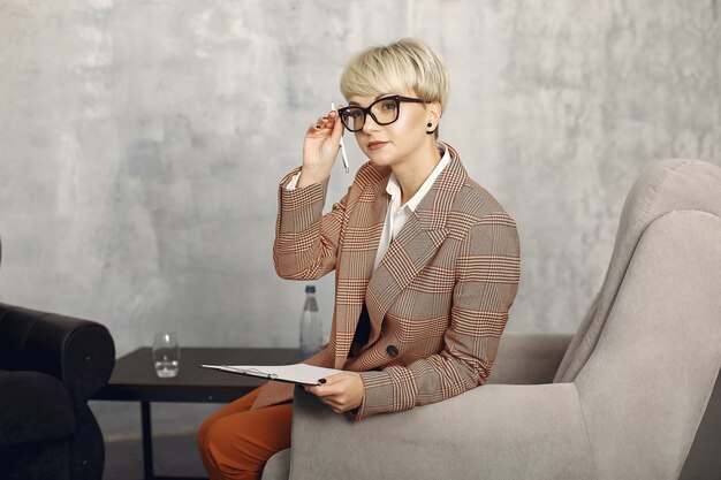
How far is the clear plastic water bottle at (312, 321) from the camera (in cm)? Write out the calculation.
Edges: (311, 284), (311, 356)
Physical span ≈ 22.4 cm
Span in the image = 356 − 284 = 72 px
Focal length ≈ 910 px
Depth = focal length × physical span / span in the image = 910 × 22.4 / 72 = 283.1 cm
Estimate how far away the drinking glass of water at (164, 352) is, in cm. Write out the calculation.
Edges: (166, 332), (166, 378)
Physical span ≈ 13.4 cm
Span in the image = 378 − 332 = 46 px
Depth = focal length × physical span / span in the image = 910 × 13.4 / 46 = 265.1 cm
